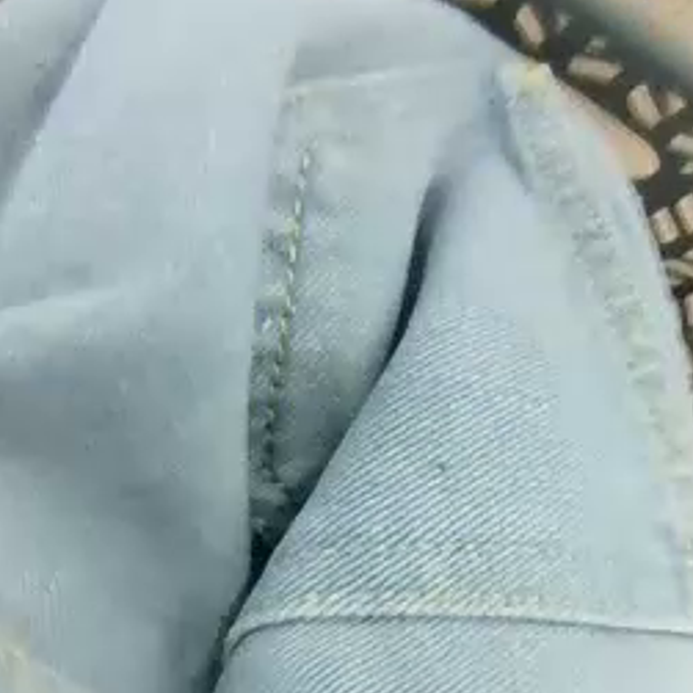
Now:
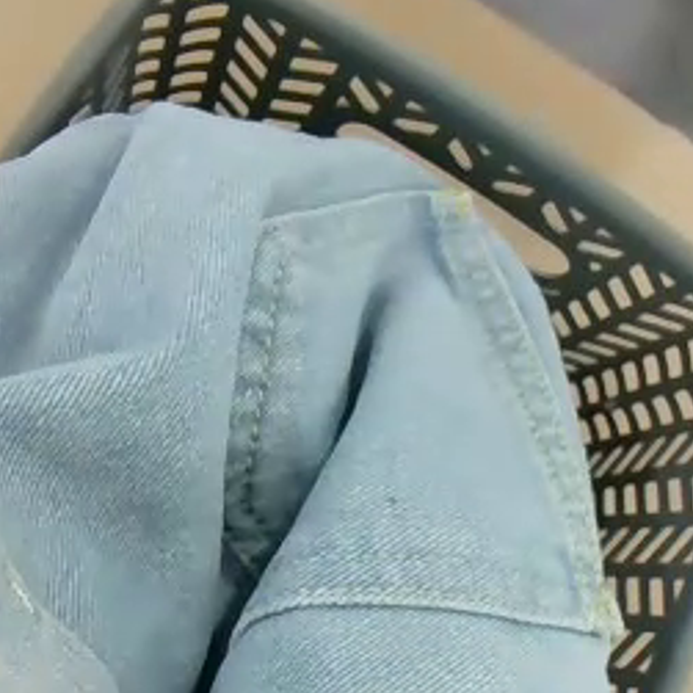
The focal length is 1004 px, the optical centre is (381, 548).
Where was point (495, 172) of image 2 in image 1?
[575, 46]
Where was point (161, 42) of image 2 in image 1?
out of view
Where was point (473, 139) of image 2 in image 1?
[548, 5]
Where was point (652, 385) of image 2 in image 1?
out of view
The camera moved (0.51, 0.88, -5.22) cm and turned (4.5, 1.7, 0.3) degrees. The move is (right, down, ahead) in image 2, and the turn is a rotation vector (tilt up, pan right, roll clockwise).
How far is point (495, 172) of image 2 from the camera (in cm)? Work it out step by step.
Match in image 1: (575, 46)
Lens distortion: too large to triangulate
Estimated depth: about 27.2 cm
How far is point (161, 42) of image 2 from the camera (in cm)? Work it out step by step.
Match in image 1: out of view, so can't triangulate
Estimated depth: about 25.7 cm
